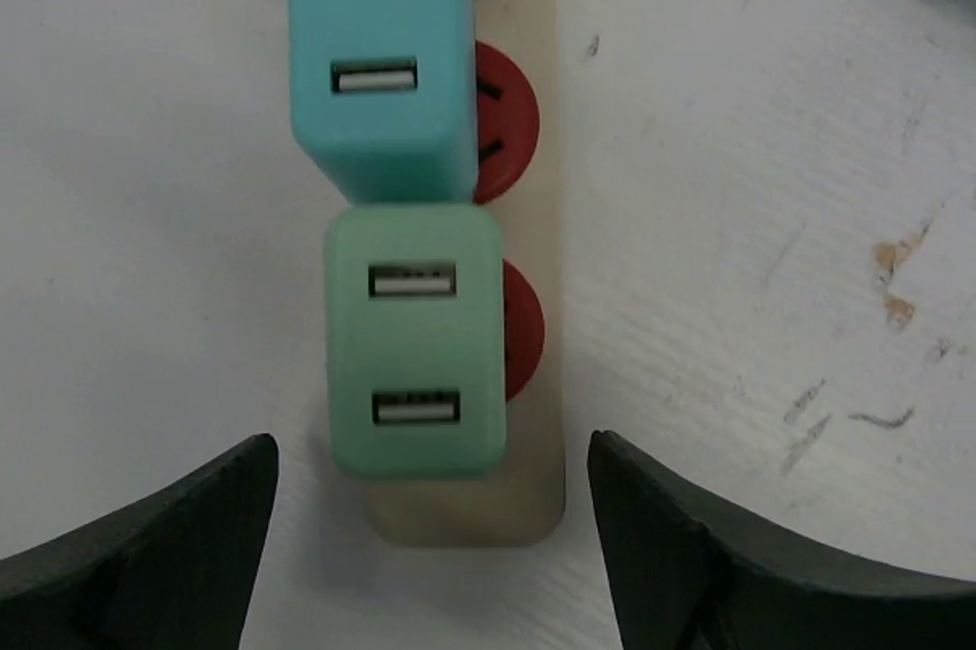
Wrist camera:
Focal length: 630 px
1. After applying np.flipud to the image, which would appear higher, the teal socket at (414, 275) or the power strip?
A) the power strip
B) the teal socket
A
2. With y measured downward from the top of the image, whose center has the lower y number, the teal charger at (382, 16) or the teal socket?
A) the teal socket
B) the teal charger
B
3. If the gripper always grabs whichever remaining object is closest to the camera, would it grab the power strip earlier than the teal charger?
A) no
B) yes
A
